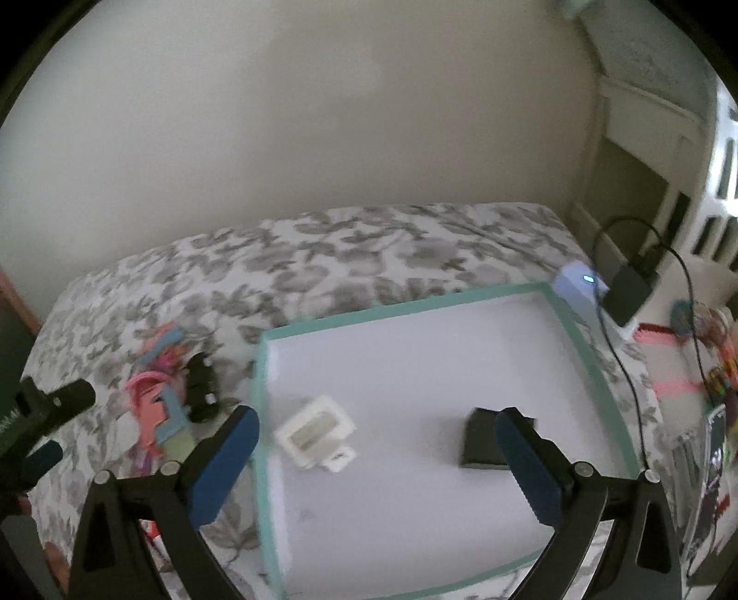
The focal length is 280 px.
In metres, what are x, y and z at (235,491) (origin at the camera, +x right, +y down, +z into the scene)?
(-0.119, 0.143, 0.192)

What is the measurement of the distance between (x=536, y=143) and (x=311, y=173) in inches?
15.64

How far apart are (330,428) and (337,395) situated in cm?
4.4

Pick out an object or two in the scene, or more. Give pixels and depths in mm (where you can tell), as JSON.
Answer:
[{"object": "blue light", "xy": [578, 281], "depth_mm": 264}, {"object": "black box", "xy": [482, 438], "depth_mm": 178}, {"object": "cable", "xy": [690, 291]}]

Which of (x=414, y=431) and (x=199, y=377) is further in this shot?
(x=199, y=377)

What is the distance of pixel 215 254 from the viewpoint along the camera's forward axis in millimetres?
396

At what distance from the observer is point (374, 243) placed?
14.35 inches

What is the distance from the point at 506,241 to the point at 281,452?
36.8 cm

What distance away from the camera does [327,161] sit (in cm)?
40.3

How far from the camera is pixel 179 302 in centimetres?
33.9

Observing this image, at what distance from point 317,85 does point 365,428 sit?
1.491 ft

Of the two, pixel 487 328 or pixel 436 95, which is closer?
pixel 487 328

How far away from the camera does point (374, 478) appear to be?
0.19 meters

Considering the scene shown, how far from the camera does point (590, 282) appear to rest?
0.855 ft

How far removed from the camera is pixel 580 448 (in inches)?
7.21

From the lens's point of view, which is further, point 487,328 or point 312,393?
point 487,328

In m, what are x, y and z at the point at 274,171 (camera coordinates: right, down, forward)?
(-0.169, -0.260, 0.408)

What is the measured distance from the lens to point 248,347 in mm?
280
